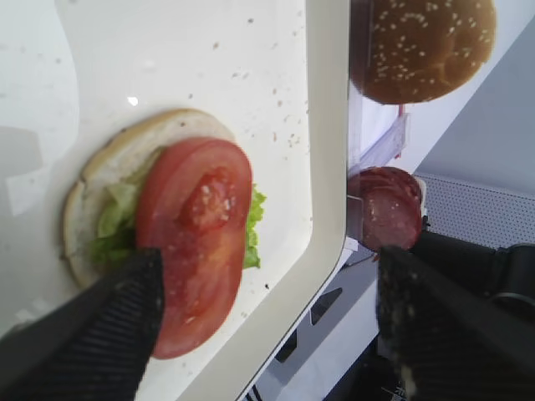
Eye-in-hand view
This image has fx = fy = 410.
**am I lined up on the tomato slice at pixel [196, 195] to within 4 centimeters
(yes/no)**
yes

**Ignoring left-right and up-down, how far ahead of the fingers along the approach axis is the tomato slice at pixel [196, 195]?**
About 0.04 meters along the axis.

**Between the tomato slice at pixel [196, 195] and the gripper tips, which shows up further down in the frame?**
In the frame, the gripper tips appear further down.

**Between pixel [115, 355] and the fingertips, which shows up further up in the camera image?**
In the camera image, the fingertips appear further up.

